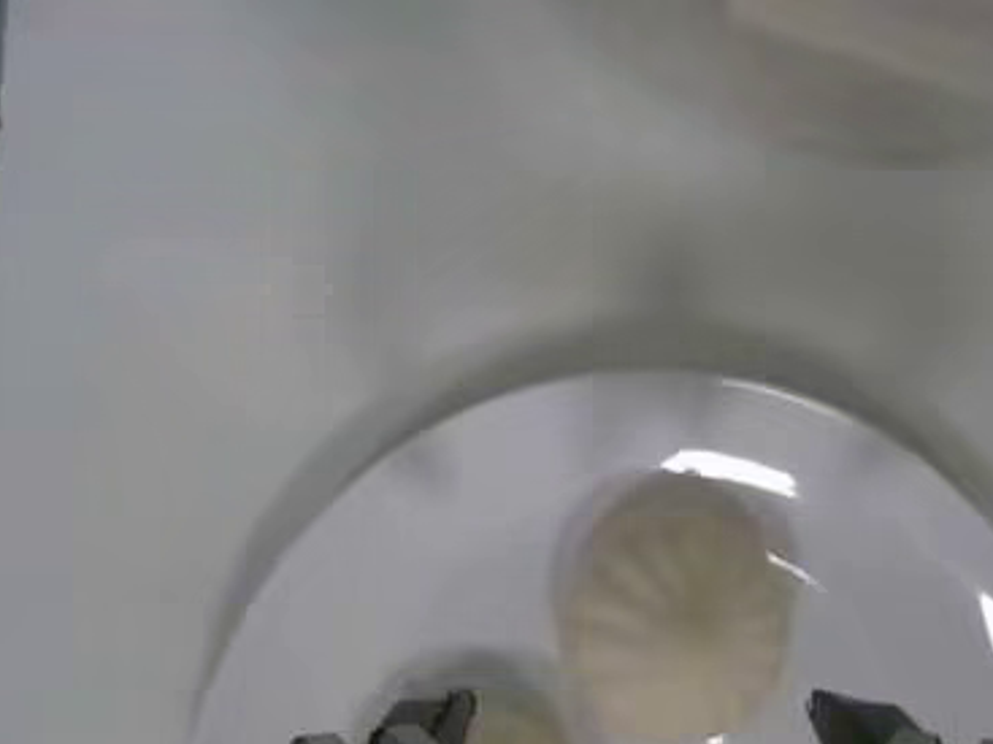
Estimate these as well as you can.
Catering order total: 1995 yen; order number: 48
Operator: From this photo, how wide is the pleated bun located at x=672, y=607?
Robot: 0.08 meters
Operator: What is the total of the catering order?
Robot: 1995 yen
Operator: How far does the pleated bun located at x=672, y=607 lie from the point of view of this shot?
Robot: 0.31 meters
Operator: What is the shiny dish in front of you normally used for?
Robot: Serving food
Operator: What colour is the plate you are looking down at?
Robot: White
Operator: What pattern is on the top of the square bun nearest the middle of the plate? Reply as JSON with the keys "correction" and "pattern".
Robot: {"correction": "The bun is round, not square", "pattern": "pleats fanning out from the centre"}
